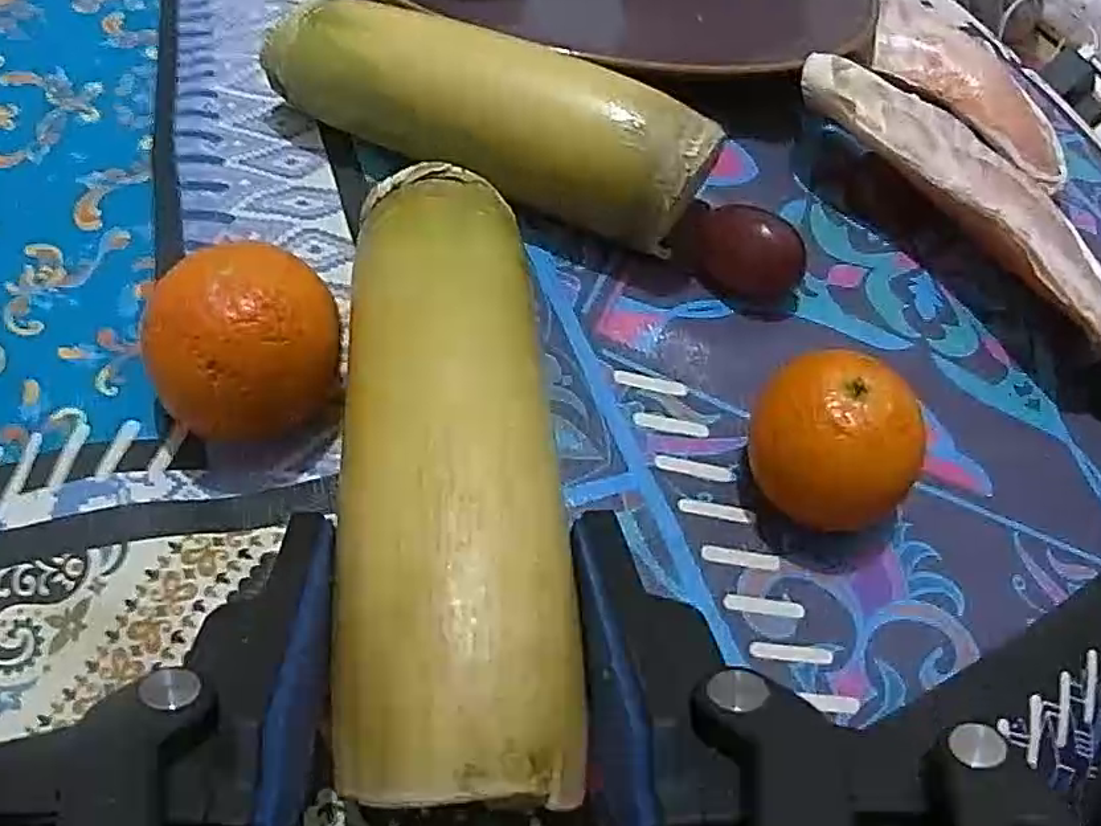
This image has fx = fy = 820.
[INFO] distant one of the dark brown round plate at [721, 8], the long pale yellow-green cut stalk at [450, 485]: The dark brown round plate
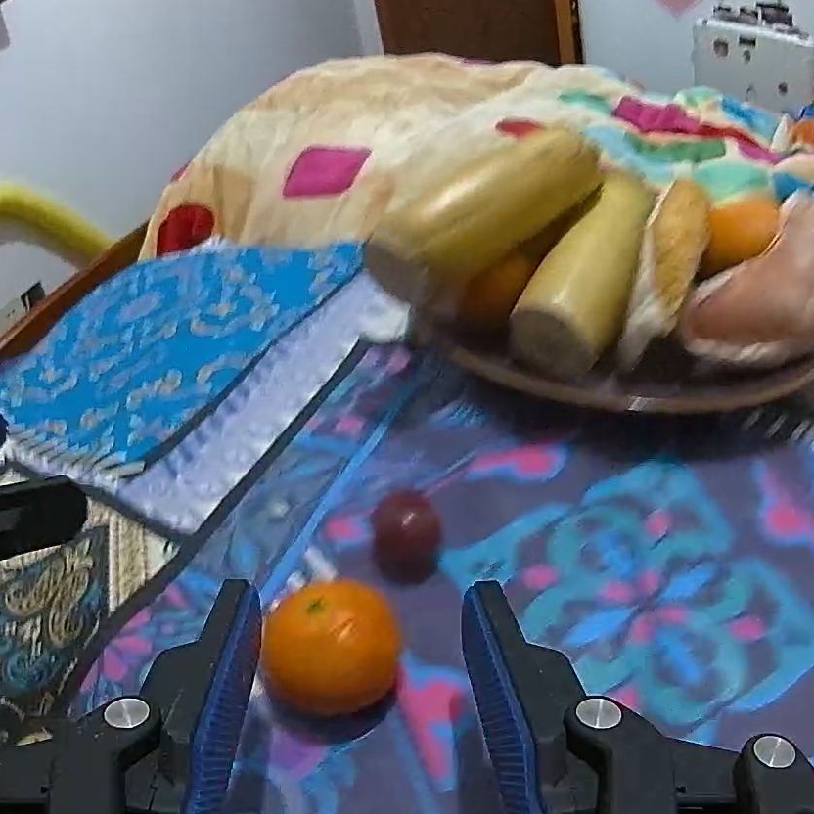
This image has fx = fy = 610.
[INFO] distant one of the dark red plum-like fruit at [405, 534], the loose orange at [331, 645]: The dark red plum-like fruit
